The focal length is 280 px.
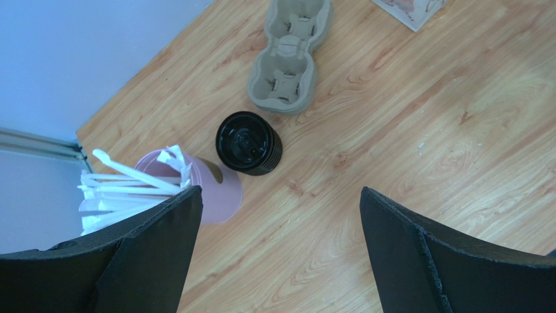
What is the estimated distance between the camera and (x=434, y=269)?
3.00 inches

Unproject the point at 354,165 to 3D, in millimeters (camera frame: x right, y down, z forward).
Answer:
(118, 11, 459)

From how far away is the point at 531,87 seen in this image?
408mm

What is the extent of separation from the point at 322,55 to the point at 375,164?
215mm

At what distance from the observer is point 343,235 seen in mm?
446

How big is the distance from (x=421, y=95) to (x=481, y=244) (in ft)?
1.397

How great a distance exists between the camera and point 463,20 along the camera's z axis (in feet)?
1.471

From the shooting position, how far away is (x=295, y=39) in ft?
1.487

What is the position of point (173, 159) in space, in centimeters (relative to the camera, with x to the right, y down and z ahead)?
(-12.4, 0.1, 32.0)

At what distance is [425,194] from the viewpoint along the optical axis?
424 millimetres

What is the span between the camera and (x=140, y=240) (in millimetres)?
84

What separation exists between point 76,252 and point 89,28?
1.865 ft

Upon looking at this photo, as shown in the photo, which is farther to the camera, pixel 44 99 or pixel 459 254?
pixel 44 99

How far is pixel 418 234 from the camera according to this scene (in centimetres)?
8.5

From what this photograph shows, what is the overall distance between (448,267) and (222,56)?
1.859ft

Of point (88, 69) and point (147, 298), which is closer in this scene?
point (147, 298)

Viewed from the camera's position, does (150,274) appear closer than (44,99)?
Yes

